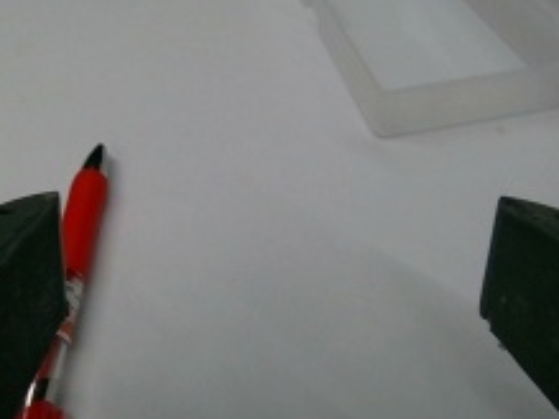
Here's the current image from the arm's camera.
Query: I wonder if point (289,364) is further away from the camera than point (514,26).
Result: no
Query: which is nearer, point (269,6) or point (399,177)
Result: point (399,177)
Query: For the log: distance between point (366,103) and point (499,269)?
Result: 10.6 cm
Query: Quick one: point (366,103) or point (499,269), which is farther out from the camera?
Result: point (366,103)
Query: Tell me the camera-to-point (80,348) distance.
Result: 14.2 cm
